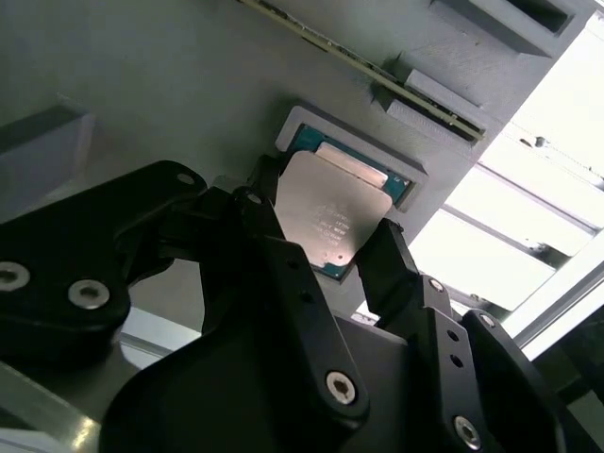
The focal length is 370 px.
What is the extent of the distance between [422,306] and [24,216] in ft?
0.31

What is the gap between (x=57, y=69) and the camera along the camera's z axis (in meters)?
0.14

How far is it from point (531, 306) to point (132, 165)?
20.5 centimetres

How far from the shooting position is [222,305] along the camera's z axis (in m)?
0.10

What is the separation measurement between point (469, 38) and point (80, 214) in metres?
0.13

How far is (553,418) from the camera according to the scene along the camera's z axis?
0.266ft

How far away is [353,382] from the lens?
64 mm

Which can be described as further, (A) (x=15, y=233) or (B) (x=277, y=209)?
(B) (x=277, y=209)

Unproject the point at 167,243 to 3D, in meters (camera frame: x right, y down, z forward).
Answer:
(-0.035, 0.005, 0.099)

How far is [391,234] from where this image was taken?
139mm

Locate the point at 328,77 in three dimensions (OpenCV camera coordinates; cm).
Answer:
(1.0, -5.3, 13.5)

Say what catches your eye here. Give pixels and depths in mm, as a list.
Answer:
- cpu [332, 202]: 143 mm

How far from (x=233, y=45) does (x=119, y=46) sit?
4.1 centimetres

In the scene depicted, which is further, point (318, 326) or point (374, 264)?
point (374, 264)

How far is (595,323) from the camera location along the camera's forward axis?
1.23 metres

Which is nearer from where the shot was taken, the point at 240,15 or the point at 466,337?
the point at 466,337

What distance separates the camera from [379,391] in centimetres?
7.3

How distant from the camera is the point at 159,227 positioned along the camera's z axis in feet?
0.32
